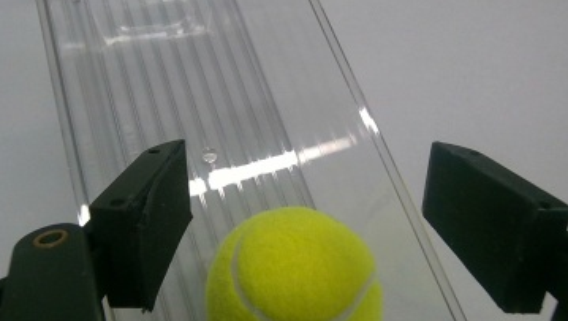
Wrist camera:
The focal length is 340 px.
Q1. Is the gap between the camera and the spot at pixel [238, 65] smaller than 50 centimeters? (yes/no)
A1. Yes.

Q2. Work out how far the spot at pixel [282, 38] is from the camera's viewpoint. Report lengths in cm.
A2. It's about 22.3 centimeters away.

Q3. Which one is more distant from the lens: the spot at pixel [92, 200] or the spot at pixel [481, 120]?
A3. The spot at pixel [481, 120] is farther.

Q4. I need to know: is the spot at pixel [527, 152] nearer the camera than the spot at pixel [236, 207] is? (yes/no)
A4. No.

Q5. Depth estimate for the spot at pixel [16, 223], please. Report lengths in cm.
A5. 15.5 centimeters or so.

